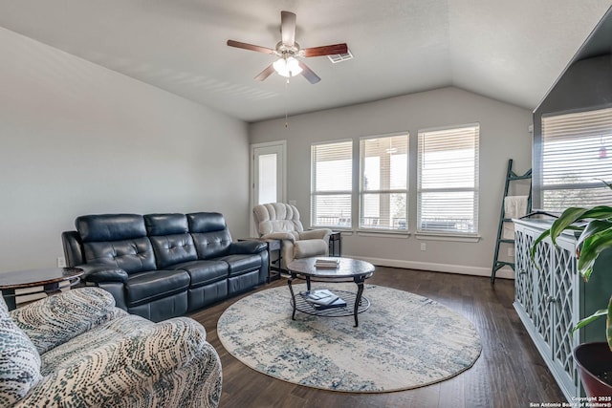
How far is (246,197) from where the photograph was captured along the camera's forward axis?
602cm

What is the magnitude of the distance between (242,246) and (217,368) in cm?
262

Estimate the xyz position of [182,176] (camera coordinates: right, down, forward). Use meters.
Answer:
(-2.03, -0.45, 4.68)

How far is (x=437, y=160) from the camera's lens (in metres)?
4.45

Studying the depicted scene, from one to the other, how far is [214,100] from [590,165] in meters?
4.75

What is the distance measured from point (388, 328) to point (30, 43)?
460cm

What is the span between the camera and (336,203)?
5297mm

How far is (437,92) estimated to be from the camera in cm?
439

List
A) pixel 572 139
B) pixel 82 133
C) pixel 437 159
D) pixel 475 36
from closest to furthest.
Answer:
1. pixel 572 139
2. pixel 475 36
3. pixel 82 133
4. pixel 437 159

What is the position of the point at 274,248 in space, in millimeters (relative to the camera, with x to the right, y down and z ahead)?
(-435, 629, 3990)

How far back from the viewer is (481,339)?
2.23 meters

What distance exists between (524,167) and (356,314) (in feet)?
10.7

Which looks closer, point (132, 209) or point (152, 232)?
point (152, 232)

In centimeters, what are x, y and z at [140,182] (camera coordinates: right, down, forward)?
(-237, -31, 407)

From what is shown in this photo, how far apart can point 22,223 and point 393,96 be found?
201 inches

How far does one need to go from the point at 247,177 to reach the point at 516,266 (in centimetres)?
481

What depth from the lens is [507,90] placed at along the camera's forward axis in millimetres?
3549

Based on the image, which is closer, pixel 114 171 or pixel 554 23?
pixel 554 23

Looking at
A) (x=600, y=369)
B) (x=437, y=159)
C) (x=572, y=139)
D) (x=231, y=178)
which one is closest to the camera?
(x=600, y=369)

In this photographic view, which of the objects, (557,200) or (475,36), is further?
(475,36)

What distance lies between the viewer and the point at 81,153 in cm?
347

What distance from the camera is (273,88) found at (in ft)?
14.2

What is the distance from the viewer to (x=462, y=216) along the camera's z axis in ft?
14.1
